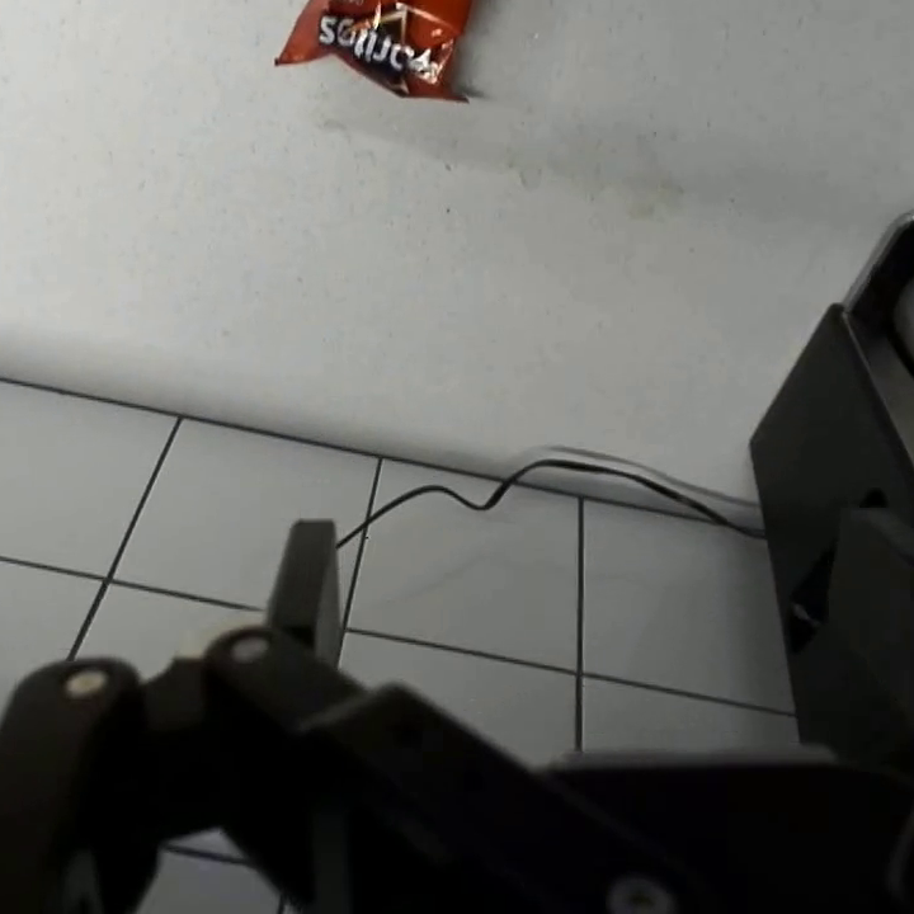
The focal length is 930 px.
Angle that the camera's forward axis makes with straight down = 46°
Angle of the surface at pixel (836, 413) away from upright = 0°
